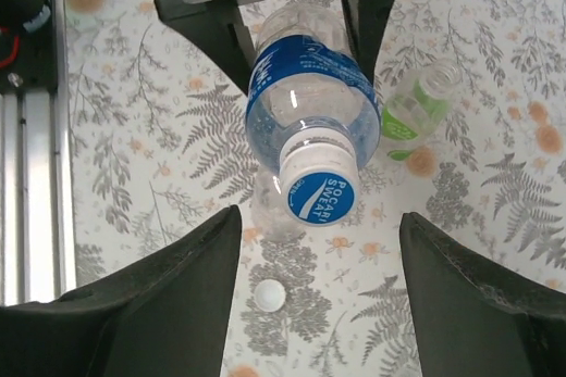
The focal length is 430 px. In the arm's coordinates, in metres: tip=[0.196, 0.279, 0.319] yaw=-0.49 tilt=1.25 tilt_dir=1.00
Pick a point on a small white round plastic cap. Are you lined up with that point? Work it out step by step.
Small white round plastic cap: at (270, 291)
Where the gripper would land if it went straight down: (312, 228)
Gap right in the picture ≈ 0.013 m (measured in the arm's xy plane; from this camera angle, the point appears left of the landing spot)
Gap up in the picture ≈ 0.000 m
Picture right, in the arm's axes = (cos(yaw), sin(yaw)) = (cos(-0.49), sin(-0.49)) = (0.882, -0.471)
Picture up, in the arm's axes = (-sin(yaw), cos(yaw)) = (0.471, 0.882)
Move = gap right × picture right + gap up × picture up = 0.013 × (0.882, -0.471) + 0.000 × (0.471, 0.882) = (0.011, -0.006) m
Target = tip + move = (0.196, 0.279) + (0.011, -0.006) = (0.207, 0.273) m
Distance to move = √(0.011² + (-0.006)²) = 0.013 m
Lined up (within 0.02 m)? 0.013 < 0.02, so yes
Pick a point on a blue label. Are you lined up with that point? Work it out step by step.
Blue label: at (305, 57)
Where the gripper would land if it went straight down: (312, 228)
Gap right in the picture ≈ -0.005 m
Gap up in the picture ≈ 0.077 m
Picture right, in the arm's axes = (cos(yaw), sin(yaw)) = (cos(-0.49), sin(-0.49)) = (0.882, -0.471)
Picture up, in the arm's axes = (-sin(yaw), cos(yaw)) = (0.471, 0.882)
Move = gap right × picture right + gap up × picture up = -0.005 × (0.882, -0.471) + 0.077 × (0.471, 0.882) = (0.032, 0.070) m
Target = tip + move = (0.196, 0.279) + (0.032, 0.070) = (0.228, 0.349) m
Distance to move = √(0.032² + 0.070²) = 0.077 m
Lined up (within 0.02 m)? 0.077 ≥ 0.02, so no
